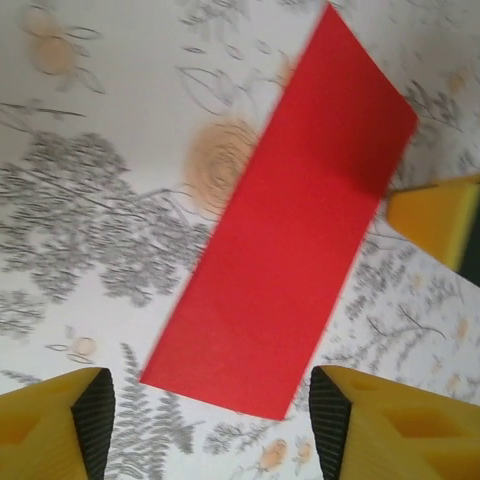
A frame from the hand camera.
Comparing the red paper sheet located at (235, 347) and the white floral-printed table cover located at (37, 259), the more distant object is the red paper sheet.
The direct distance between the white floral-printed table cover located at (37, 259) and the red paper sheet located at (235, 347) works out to 10.1 centimetres.
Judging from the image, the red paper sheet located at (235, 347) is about 19.0 centimetres long.
